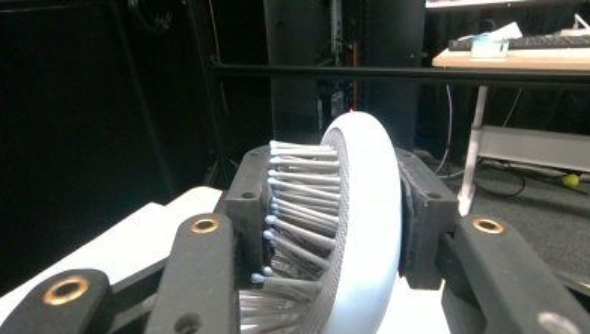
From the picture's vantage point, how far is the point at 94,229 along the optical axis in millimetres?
1176

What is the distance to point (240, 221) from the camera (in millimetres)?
79

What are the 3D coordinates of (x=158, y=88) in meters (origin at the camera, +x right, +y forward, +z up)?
(-0.539, 1.301, 0.313)

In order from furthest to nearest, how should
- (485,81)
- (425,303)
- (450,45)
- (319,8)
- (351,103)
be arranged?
(351,103)
(319,8)
(450,45)
(485,81)
(425,303)

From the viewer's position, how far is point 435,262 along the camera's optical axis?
7.9cm

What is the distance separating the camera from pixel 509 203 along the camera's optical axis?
62.31 inches

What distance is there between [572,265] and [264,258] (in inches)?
62.85

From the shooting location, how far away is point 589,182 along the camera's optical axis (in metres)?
1.65

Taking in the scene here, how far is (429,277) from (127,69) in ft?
4.36

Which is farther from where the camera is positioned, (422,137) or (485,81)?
(422,137)

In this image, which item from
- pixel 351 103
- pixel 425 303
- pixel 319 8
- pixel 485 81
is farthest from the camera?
pixel 351 103

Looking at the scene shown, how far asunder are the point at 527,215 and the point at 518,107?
529 millimetres

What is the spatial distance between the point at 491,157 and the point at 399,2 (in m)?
0.80

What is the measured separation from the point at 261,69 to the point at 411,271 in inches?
47.50

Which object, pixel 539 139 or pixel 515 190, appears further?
pixel 515 190

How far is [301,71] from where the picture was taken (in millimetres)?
1112

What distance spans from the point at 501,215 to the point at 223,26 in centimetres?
150.0

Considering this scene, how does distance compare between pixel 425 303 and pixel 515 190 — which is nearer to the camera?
pixel 425 303

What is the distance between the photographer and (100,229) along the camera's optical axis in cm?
119.5

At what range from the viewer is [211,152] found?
1.55 meters

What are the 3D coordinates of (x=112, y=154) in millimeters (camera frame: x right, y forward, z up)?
(-662, 1194, 47)

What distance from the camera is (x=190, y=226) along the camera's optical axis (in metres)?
0.07

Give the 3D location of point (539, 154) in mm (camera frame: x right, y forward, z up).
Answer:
(1051, 1372, 55)
